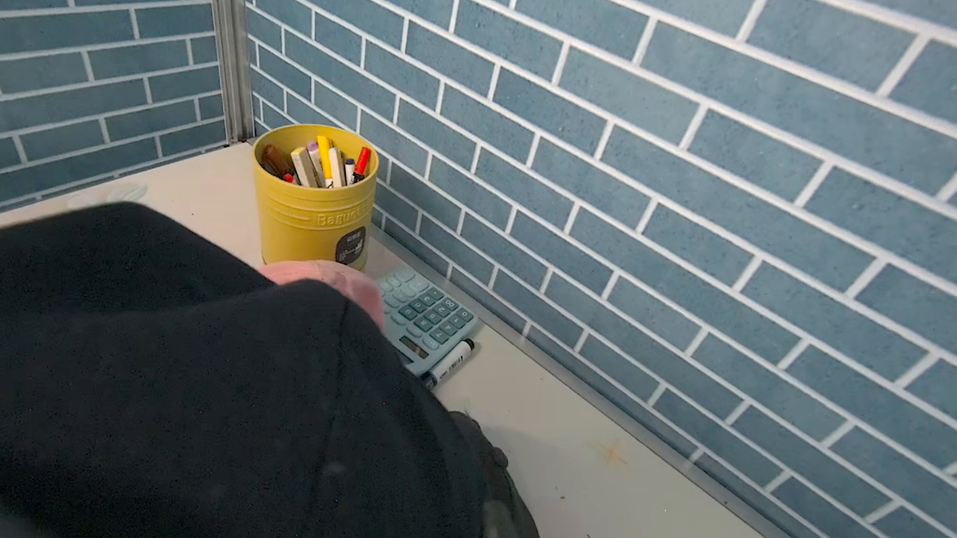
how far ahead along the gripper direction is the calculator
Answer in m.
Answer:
~0.370 m
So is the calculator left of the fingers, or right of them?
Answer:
left
